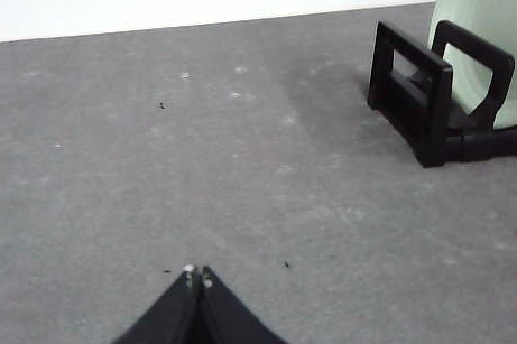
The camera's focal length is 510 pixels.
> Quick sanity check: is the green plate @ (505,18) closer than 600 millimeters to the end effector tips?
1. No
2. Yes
2
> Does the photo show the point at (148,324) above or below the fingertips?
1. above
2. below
2
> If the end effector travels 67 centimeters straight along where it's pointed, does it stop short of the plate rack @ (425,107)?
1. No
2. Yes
1
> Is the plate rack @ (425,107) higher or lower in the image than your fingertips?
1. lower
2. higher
2
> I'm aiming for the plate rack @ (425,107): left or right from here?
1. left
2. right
2
